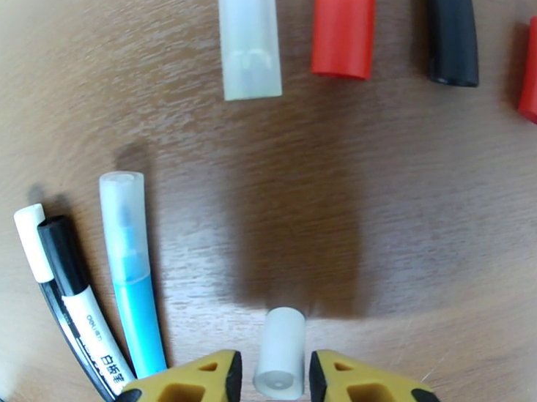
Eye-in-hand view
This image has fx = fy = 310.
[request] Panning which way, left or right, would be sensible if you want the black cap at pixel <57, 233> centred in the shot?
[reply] Left
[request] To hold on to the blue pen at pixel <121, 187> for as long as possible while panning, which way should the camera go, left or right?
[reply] Left
